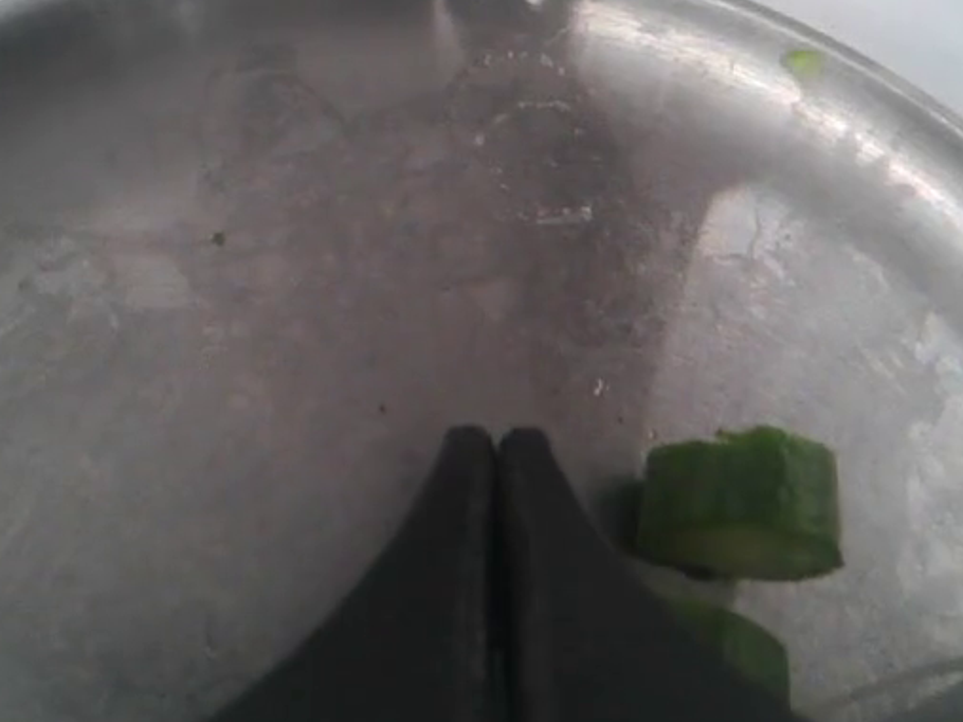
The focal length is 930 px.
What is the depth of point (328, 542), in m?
0.129
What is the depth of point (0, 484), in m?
0.121
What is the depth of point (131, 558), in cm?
12.2
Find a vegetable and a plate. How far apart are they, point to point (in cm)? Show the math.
Vegetable: pixel (738, 506), depth ≈ 12.0 cm
Plate: pixel (266, 209), depth ≈ 14.5 cm
Gap across the image ≈ 7.7 cm
Depth gap = 14.5 − 12.0 = 2.5 cm
Total distance = √(gap across the image² + depth gap²) = √(7.7² + 2.5²) = 8.1 cm
